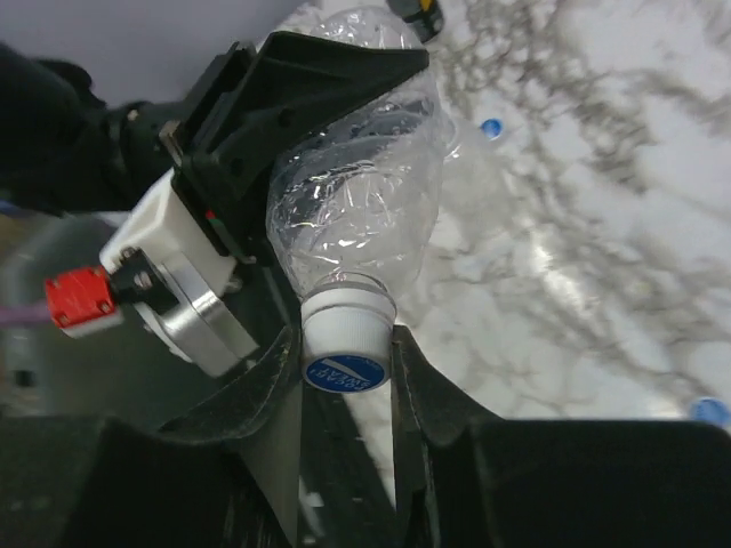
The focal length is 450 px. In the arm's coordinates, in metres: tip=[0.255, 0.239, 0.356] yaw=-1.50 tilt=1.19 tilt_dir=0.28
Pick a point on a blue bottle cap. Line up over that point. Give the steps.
Blue bottle cap: at (491, 126)
Where the gripper would land: (350, 335)
Error right in the image ≈ -0.008 m (measured in the arm's xy plane; from this camera angle, the point appears right of the landing spot)
Error up in the image ≈ 0.280 m
Image right, in the arm's axes = (cos(yaw), sin(yaw)) = (cos(-1.50), sin(-1.50)) = (0.071, -0.997)
Image up, in the arm's axes = (-sin(yaw), cos(yaw)) = (0.997, 0.071)
Move = error right × image right + error up × image up = -0.008 × (0.071, -0.997) + 0.280 × (0.997, 0.071) = (0.279, 0.028) m
New position = tip + move = (0.255, 0.239) + (0.279, 0.028) = (0.534, 0.267) m
Distance to move = √(0.279² + 0.028²) = 0.280 m
Lined up already (within 0.02 m)? 0.280 ≥ 0.02, so no
